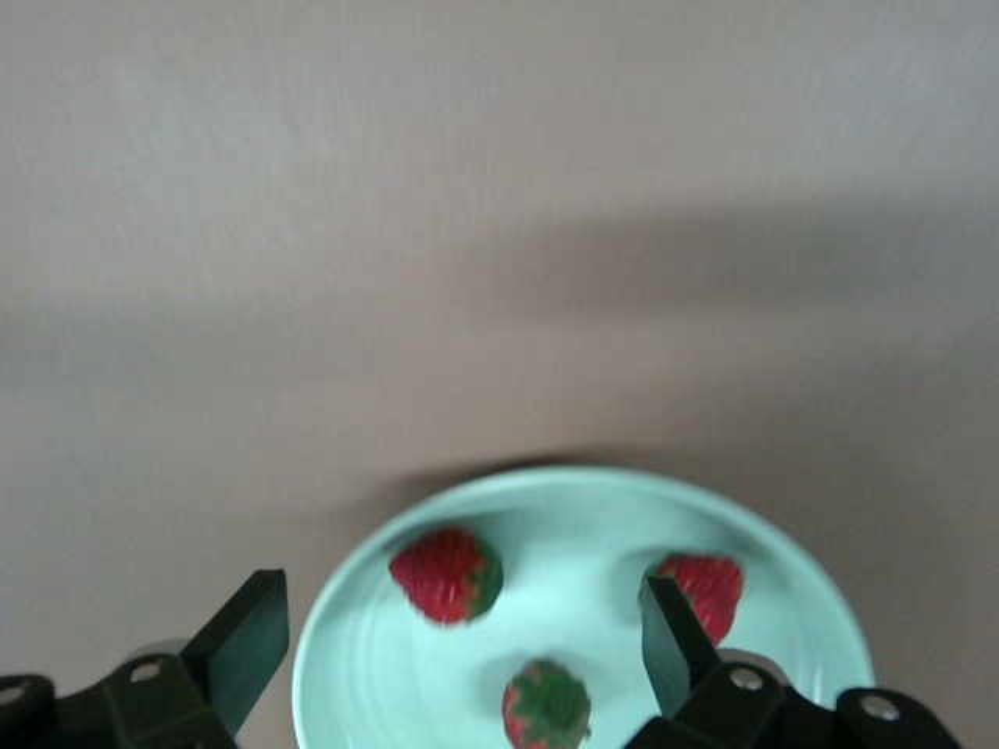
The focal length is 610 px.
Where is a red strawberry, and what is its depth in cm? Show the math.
Position in the image: (448, 573)
Opposite edges: (423, 537), (481, 614)
Size in pixels = √((481 − 423)² + (614 − 537)²) = 96 px
Physical size ≈ 3.2 cm
Depth = focal length × physical size / size in pixels = 610 × 3.2 / 96 = 20.3 cm
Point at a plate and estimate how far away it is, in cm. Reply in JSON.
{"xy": [386, 679], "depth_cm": 23.4}
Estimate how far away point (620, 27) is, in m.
0.17
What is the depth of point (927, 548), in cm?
21.4
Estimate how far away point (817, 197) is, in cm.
18.4
